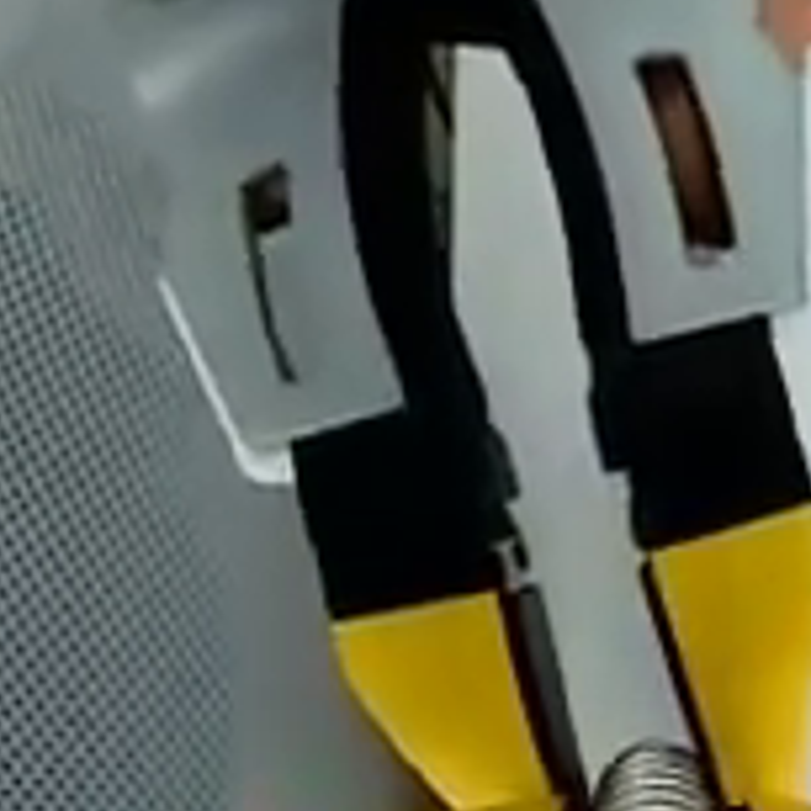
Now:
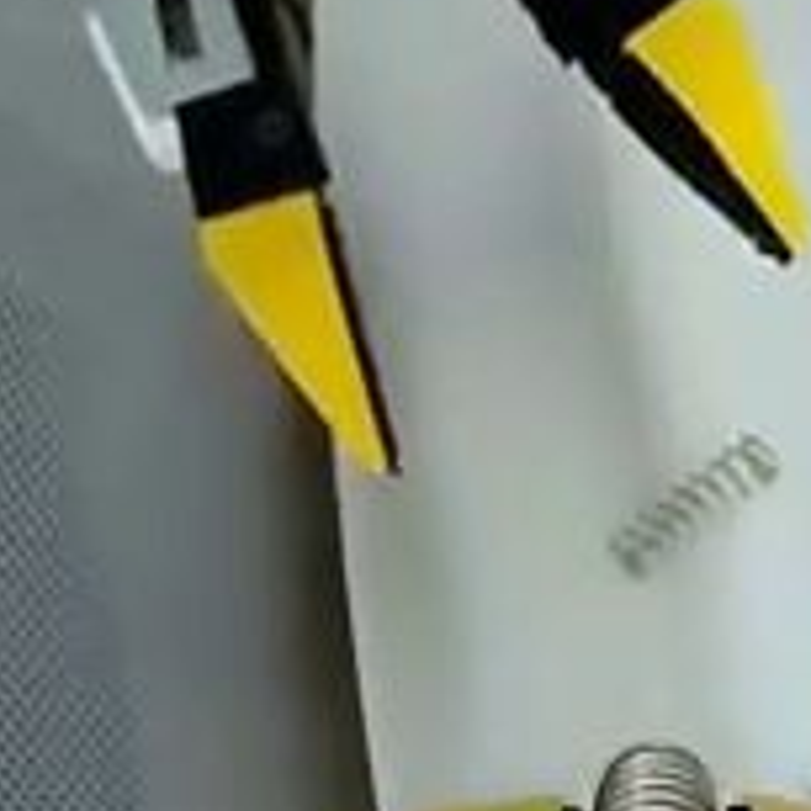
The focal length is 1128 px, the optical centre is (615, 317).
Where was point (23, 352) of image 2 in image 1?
[130, 405]
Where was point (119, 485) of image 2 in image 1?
[224, 548]
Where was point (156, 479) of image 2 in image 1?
[264, 542]
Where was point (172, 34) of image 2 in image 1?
moved
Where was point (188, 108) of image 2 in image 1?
moved
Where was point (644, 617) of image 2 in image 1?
hidden
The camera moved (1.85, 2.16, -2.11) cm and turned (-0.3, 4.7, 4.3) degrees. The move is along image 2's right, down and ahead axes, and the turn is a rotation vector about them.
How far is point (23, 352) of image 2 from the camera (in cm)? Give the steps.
Same point in image 1: (130, 405)
Lens distortion: too large to triangulate
Estimated depth ≈ 27.5 cm
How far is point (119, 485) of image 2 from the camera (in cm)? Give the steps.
Same point in image 1: (224, 548)
Lens distortion: too large to triangulate
Estimated depth ≈ 29.9 cm
